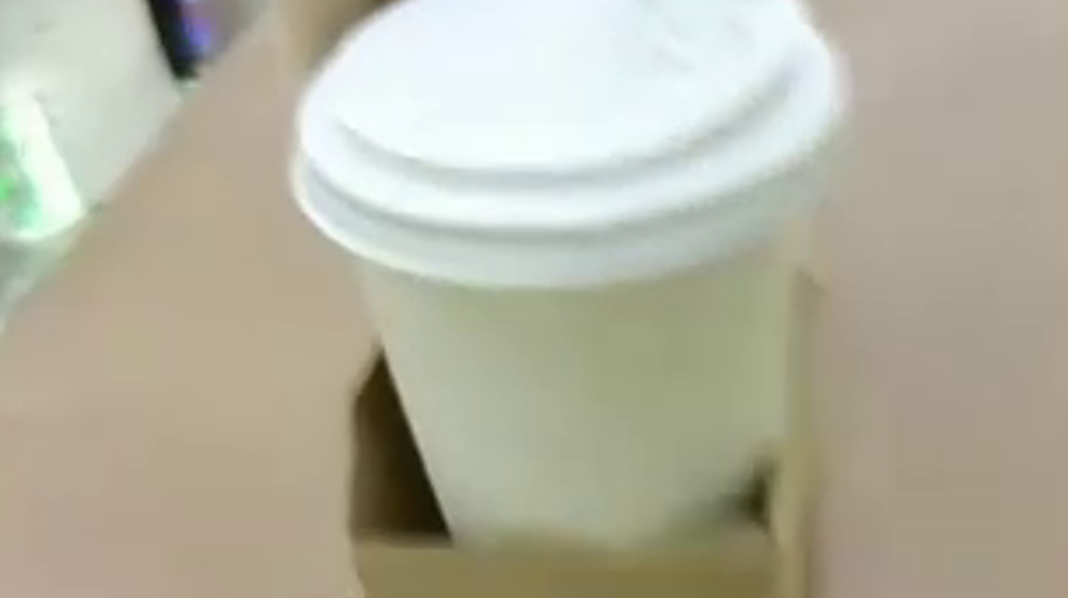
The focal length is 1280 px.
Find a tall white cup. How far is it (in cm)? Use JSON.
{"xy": [562, 155], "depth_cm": 17.6}
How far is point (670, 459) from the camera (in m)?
0.22
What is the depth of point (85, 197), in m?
0.74
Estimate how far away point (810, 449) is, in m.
0.37
